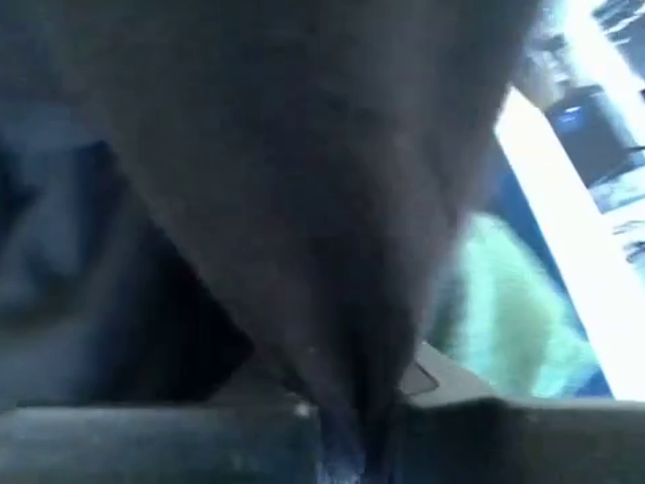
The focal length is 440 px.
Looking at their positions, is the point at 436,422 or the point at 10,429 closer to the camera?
the point at 10,429

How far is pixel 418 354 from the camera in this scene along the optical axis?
0.072 m

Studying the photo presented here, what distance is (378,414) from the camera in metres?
0.072

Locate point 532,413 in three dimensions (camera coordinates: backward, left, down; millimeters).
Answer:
(-36, -17, 14)

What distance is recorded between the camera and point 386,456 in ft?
0.230

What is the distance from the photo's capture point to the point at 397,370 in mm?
67

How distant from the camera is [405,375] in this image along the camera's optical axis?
0.066 metres

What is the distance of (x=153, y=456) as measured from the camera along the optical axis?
3.4 centimetres

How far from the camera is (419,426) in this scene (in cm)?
5.6

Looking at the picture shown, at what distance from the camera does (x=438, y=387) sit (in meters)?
0.061

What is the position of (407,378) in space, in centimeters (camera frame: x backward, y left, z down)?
(-6.5, -1.2, 2.0)

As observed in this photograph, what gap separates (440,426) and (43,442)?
0.133ft
